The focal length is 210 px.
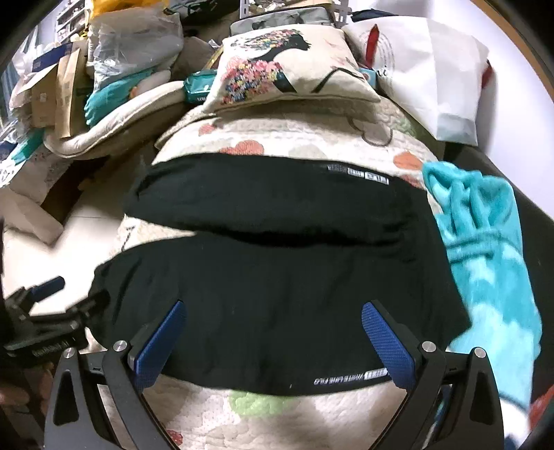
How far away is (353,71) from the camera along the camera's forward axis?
0.338 m

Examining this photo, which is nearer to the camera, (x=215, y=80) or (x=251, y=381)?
(x=251, y=381)

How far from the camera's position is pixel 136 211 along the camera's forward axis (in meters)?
0.316

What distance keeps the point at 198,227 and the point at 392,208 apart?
283 millimetres

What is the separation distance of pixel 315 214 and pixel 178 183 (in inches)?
9.46

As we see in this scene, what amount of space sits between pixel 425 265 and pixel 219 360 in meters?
0.279

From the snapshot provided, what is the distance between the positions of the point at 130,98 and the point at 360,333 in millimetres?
806

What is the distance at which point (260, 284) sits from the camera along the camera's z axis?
239mm

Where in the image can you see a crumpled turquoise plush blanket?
(485,242)

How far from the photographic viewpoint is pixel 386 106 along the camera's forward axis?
0.428 m

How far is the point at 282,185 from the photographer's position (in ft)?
1.055

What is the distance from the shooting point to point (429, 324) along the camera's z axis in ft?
0.622

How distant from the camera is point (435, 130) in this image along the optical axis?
1.125ft

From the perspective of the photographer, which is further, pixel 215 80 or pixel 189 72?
pixel 189 72

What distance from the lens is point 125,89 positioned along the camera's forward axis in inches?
16.26

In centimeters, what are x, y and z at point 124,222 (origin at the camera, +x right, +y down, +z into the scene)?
(-27.3, -2.9, 31.8)

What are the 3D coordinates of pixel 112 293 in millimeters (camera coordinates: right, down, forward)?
(-228, 77, 228)

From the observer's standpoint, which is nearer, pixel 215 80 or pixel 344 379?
pixel 344 379
